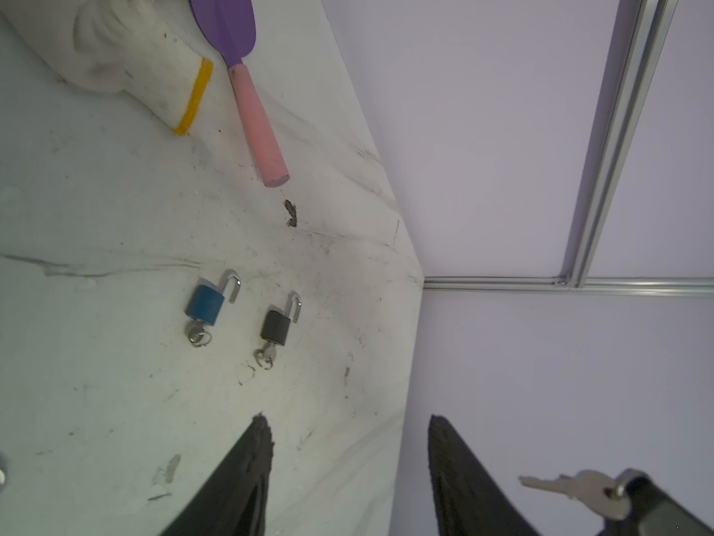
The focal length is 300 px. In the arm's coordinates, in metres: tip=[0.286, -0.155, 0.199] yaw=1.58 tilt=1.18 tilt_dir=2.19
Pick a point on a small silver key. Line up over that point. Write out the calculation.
Small silver key: pixel (575, 485)
Where the gripper would land: (66, 373)
Offset right in the image ≈ 0.049 m
Offset up in the image ≈ -0.022 m
Image right, in the arm's axes = (cos(yaw), sin(yaw)) = (cos(1.58), sin(1.58)) = (-0.009, 1.000)
Image up, in the arm's axes = (-sin(yaw), cos(yaw)) = (-1.000, -0.009)
Move = offset right × image right + offset up × image up = 0.049 × (-0.009, 1.000) + (-0.022) × (-1.000, -0.009) = (0.022, 0.049) m
Target = tip + move = (0.286, -0.155) + (0.022, 0.049) = (0.308, -0.106) m
Distance to move = √(0.022² + 0.049²) = 0.054 m
Lined up before moving (within 0.02 m)? 0.054 ≥ 0.02, so no
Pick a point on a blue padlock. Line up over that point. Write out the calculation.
Blue padlock: pixel (207, 303)
Where the gripper would land: (66, 373)
Offset right in the image ≈ 0.080 m
Offset up in the image ≈ 0.035 m
Image right, in the arm's axes = (cos(yaw), sin(yaw)) = (cos(1.58), sin(1.58)) = (-0.009, 1.000)
Image up, in the arm's axes = (-sin(yaw), cos(yaw)) = (-1.000, -0.009)
Move = offset right × image right + offset up × image up = 0.080 × (-0.009, 1.000) + 0.035 × (-1.000, -0.009) = (-0.036, 0.080) m
Target = tip + move = (0.286, -0.155) + (-0.036, 0.080) = (0.250, -0.075) m
Distance to move = √((-0.036)² + 0.080²) = 0.088 m
Lined up before moving (within 0.02 m)? 0.088 ≥ 0.02, so no
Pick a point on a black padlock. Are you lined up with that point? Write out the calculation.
Black padlock: pixel (276, 326)
Where the gripper would land: (66, 373)
Offset right in the image ≈ 0.164 m
Offset up in the image ≈ 0.010 m
Image right, in the arm's axes = (cos(yaw), sin(yaw)) = (cos(1.58), sin(1.58)) = (-0.009, 1.000)
Image up, in the arm's axes = (-sin(yaw), cos(yaw)) = (-1.000, -0.009)
Move = offset right × image right + offset up × image up = 0.164 × (-0.009, 1.000) + 0.010 × (-1.000, -0.009) = (-0.011, 0.164) m
Target = tip + move = (0.286, -0.155) + (-0.011, 0.164) = (0.275, 0.009) m
Distance to move = √((-0.011)² + 0.164²) = 0.164 m
Lined up (within 0.02 m)? 0.164 ≥ 0.02, so no
